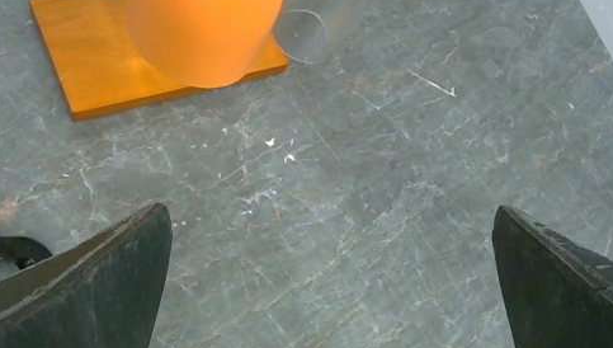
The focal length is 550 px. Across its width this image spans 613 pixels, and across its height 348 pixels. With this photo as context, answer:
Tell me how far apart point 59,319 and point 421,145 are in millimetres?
550

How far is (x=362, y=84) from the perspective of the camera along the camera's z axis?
2.013ft

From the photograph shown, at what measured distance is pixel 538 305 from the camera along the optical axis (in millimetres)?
114

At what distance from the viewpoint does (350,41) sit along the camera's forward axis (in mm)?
631

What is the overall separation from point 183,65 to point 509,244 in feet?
0.77

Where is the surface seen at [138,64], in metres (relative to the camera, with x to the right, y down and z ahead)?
(-0.151, -0.100, 0.502)

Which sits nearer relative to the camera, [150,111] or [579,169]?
[150,111]

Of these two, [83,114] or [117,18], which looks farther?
[117,18]

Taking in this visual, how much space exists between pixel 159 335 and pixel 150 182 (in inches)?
5.07

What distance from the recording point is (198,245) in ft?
1.58

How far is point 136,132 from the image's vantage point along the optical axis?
498 millimetres

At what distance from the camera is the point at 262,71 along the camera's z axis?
55.2 centimetres

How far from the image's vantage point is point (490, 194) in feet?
2.04

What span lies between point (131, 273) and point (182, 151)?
0.40m

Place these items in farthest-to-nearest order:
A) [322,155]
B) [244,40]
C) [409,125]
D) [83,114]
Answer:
[409,125]
[322,155]
[83,114]
[244,40]

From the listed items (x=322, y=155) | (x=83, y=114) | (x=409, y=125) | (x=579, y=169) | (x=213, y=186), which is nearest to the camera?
(x=83, y=114)

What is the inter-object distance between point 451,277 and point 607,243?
0.814ft

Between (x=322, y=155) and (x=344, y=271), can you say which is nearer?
(x=344, y=271)

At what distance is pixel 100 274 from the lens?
0.11 meters

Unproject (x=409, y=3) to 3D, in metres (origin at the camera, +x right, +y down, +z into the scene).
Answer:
(0.133, -0.221, 0.693)

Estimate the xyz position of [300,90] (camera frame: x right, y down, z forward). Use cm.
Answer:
(-0.6, -8.8, 58.0)

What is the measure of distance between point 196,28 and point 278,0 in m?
0.05

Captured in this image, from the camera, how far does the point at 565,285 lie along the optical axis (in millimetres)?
100
